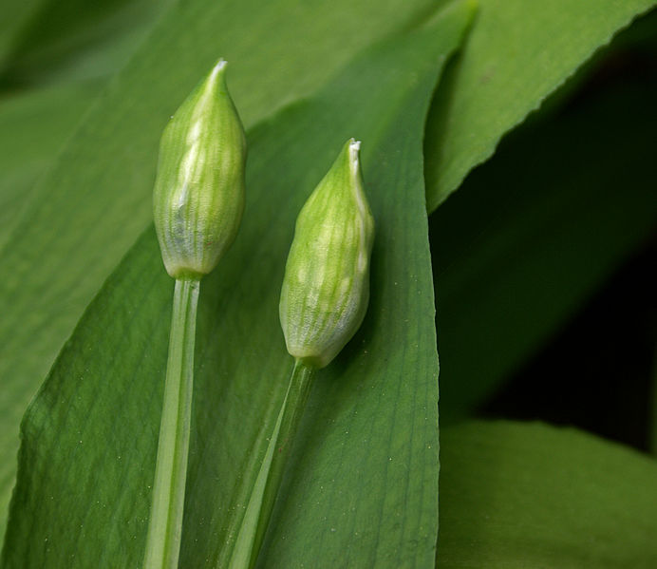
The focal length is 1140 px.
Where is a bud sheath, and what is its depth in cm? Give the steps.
Position in the image: (328, 264)
Edge pixels: (311, 365), (351, 139)
Size in pixels = sqrt((351 - 311)**2 + (365 - 139)**2) = 230 px
Actual size ~ 2.5 cm
Depth = focal length * actual size / size in pixels = 1140 * 2.5 / 230 = 12.4 cm
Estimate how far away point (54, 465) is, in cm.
12.3
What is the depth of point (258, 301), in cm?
13.6
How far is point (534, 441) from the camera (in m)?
0.15
